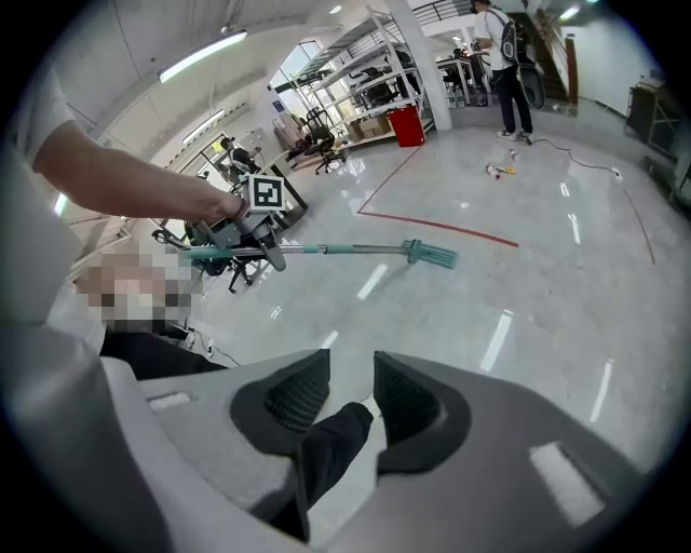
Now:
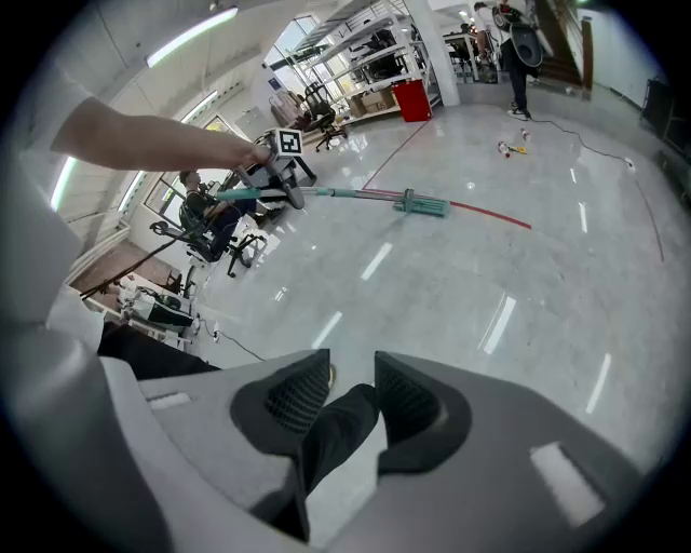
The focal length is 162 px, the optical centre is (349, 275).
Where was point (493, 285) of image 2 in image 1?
[482, 304]
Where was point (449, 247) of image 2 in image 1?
[439, 269]
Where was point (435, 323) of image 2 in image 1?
[426, 342]
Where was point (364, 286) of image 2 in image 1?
[359, 306]
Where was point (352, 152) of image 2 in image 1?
[350, 176]
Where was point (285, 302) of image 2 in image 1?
[281, 320]
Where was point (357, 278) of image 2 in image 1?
[353, 297]
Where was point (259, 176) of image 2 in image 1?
moved
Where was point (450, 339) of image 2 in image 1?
[441, 357]
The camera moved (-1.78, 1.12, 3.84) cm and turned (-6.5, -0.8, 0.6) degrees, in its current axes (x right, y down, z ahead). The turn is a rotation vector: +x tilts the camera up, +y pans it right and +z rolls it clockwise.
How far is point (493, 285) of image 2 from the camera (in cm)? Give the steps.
Match in image 1: (482, 304)
Lens distortion: too large to triangulate
Estimated depth: about 54.7 cm
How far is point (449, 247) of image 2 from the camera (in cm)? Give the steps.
Match in image 1: (439, 269)
Lens distortion: too large to triangulate
Estimated depth: about 71.6 cm
